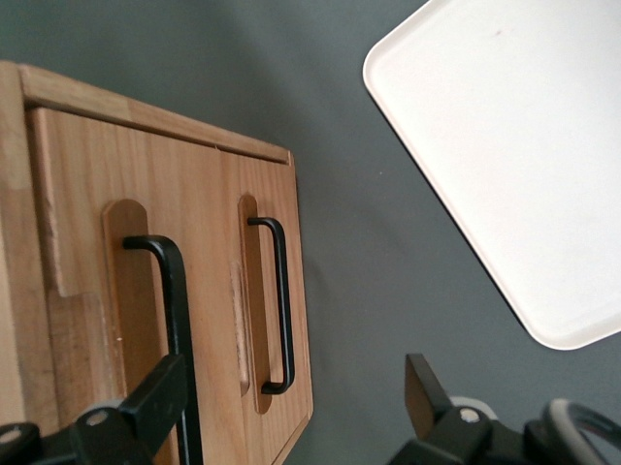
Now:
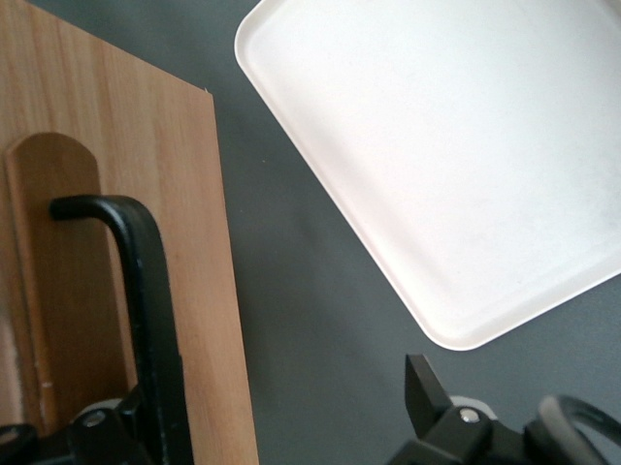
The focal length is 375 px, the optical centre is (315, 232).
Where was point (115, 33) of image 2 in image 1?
[243, 50]
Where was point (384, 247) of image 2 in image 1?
[494, 254]
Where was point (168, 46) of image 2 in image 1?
[294, 65]
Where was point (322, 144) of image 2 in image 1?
[440, 160]
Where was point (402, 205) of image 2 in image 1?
[513, 218]
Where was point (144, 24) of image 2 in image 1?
[272, 44]
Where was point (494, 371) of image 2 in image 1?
[592, 370]
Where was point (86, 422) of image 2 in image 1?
on the gripper
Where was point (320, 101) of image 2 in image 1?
[441, 122]
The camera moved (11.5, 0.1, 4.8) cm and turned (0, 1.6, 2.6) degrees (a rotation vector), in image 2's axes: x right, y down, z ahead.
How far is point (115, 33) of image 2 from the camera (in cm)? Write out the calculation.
Match in image 1: (243, 50)
Lens distortion: small
With the camera's turn undone = (243, 50) rotated by (0, -1.6, -2.6) degrees = (224, 53)
Shift in x = 224 − 115 = 109 px
Pixels from centre = 224 − 315 = -91 px
Depth = (focal length × move right − pixels from centre × move ahead) / shift = (375 × 11.5 − (-91) × 4.8) / 109 = (4312.5 − (-436.8)) / 109 = 4749.3 / 109 = 43.6 cm
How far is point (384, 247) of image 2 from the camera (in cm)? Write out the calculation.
Match in image 1: (494, 254)
Lens distortion: small
With the camera's turn undone = (494, 254) rotated by (0, -1.6, -2.6) degrees = (482, 246)
Shift in x = 482 − 384 = 98 px
Pixels from centre = 482 − 315 = 167 px
Depth = (focal length × move right − pixels from centre × move ahead) / shift = (375 × 11.5 − 167 × 4.8) / 98 = (4312.5 − 801.6) / 98 = 3510.9 / 98 = 35.8 cm
